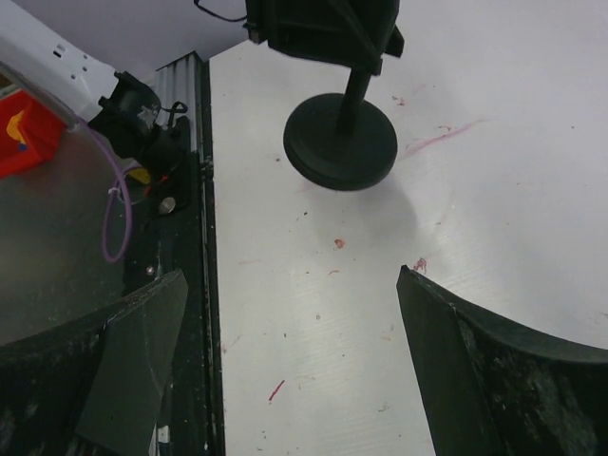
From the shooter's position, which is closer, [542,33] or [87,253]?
[542,33]

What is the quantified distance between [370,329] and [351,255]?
8.4 cm

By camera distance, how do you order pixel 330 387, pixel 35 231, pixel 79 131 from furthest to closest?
pixel 79 131 → pixel 35 231 → pixel 330 387

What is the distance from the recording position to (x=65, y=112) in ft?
2.535

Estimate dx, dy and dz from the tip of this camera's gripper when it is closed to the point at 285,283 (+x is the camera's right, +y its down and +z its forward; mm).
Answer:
(-18, 41, 273)

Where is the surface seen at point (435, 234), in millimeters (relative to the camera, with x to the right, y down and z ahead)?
(134, 4, 386)

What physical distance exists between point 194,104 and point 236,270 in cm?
35.8

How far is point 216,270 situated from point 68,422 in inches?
15.74

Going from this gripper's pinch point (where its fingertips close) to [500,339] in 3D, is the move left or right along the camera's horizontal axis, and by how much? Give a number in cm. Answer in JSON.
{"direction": "right", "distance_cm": 4.7}

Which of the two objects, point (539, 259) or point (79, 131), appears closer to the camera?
point (539, 259)

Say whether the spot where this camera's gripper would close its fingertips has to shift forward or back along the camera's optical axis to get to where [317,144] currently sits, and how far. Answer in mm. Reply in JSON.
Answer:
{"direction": "forward", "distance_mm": 194}

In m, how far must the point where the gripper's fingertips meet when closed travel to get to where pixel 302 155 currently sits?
0.210

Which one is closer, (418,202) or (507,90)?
(418,202)

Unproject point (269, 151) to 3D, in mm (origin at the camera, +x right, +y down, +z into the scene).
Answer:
(-53, -112, 532)

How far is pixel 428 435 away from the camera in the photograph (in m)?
0.306

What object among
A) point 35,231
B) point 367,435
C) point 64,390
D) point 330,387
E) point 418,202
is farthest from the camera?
point 35,231

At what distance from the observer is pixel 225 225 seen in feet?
1.630

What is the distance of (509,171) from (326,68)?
322 millimetres

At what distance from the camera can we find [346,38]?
256 millimetres

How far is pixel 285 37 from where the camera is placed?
27.1cm

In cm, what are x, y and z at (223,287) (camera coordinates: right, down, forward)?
(-10.0, 6.9, 45.1)

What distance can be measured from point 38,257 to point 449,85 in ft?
2.246

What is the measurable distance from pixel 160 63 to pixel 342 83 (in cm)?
42.8

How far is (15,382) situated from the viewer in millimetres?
62

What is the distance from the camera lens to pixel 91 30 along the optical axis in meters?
0.684

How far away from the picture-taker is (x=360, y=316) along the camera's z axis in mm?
374

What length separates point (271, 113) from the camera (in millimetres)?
571
